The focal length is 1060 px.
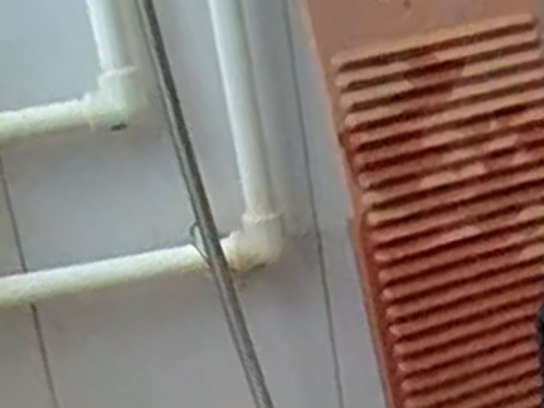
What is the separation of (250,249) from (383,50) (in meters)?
0.20

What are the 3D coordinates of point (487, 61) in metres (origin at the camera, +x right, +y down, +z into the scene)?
(0.175, -0.116, 0.848)

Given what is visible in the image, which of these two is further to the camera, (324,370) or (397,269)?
(324,370)

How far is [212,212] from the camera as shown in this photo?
853mm

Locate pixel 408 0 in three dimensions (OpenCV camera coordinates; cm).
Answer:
(10.7, -15.9, 82.5)

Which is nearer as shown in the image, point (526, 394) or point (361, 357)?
point (526, 394)

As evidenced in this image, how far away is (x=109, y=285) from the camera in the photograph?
916 mm

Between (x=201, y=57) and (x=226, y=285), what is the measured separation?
0.607 ft

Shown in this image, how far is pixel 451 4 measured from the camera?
83.9cm

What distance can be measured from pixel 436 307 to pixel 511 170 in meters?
0.13

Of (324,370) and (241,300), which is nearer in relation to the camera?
(241,300)

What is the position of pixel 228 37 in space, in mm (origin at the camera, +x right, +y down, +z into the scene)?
(-33, -130, 834)

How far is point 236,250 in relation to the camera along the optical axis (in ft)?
2.84

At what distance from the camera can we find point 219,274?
33.70 inches

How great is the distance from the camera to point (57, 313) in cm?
89.7

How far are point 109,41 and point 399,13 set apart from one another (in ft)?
0.73

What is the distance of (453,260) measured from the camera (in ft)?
2.81

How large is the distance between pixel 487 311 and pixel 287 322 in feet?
0.58

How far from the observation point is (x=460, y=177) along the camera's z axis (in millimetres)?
849

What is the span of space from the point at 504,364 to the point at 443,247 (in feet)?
0.39

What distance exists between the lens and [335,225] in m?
0.96
